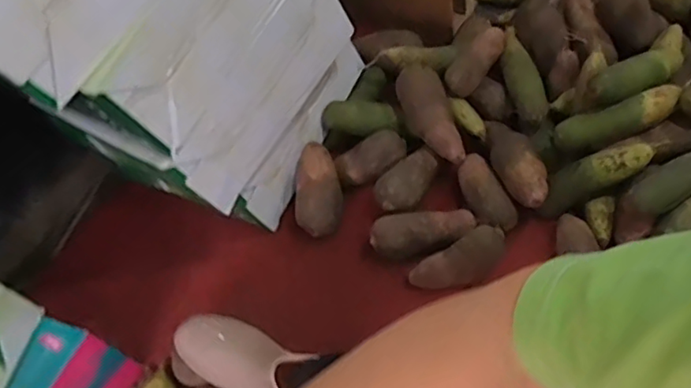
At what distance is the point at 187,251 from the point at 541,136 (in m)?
0.61

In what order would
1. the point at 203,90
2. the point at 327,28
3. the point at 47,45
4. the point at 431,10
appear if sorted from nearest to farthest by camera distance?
the point at 47,45 < the point at 203,90 < the point at 327,28 < the point at 431,10

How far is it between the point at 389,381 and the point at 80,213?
2.876ft

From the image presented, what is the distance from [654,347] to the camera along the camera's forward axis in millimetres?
208

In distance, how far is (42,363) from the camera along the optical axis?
2.735 feet

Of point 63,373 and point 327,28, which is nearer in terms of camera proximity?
point 63,373

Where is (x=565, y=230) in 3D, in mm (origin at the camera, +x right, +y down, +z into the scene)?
(344, 56, 880)

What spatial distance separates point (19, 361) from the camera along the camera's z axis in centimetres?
84.1

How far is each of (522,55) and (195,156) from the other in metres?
0.56

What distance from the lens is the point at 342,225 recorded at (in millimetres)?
1025

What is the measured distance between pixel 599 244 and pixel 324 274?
0.46 m

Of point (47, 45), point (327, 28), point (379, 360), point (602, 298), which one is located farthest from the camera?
point (327, 28)

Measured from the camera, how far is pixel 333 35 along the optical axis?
3.242ft

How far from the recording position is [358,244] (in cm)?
102.6

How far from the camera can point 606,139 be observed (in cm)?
87.9

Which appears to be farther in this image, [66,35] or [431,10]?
[431,10]

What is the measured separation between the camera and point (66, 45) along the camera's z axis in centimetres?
66.6

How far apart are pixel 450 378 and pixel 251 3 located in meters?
0.63

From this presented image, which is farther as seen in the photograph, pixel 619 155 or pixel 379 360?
pixel 619 155

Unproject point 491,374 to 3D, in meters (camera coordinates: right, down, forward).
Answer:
(0.080, 0.099, 0.310)

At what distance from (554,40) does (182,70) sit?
59.6 cm

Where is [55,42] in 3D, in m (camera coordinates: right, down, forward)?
(-0.268, -0.141, 0.658)

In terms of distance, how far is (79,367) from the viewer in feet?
2.78
